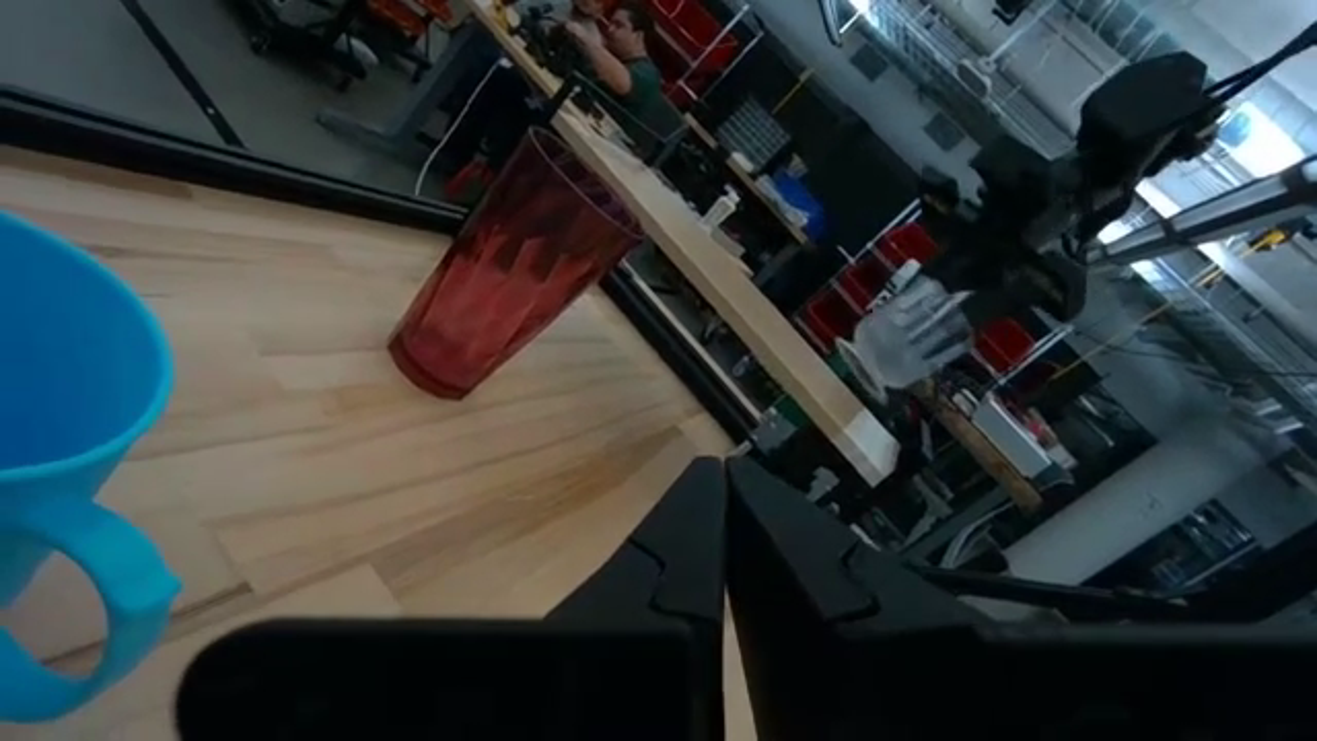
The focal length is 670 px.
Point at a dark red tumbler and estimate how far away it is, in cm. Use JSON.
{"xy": [550, 229], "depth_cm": 36.6}
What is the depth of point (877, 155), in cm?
431.0
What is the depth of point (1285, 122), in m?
2.973
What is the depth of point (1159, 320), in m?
4.195
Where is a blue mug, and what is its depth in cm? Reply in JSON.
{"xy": [85, 348], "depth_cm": 17.8}
